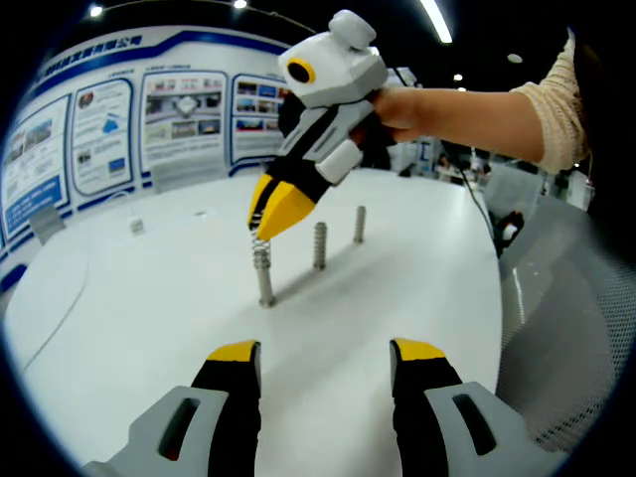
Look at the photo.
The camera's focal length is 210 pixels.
the spot at pixel column 430, row 153 compared to the spot at pixel column 383, row 336, nearer: The spot at pixel column 383, row 336.
the spot at pixel column 402, row 91 compared to the spot at pixel column 295, row 261, nearer: The spot at pixel column 402, row 91.
the spot at pixel column 268, row 271 compared to the spot at pixel column 207, row 158, nearer: The spot at pixel column 268, row 271.
dist the spot at pixel column 295, row 261 to the spot at pixel column 268, row 271: 9.4 cm.
the spot at pixel column 341, row 380 distance from viewpoint: 12.8 cm.
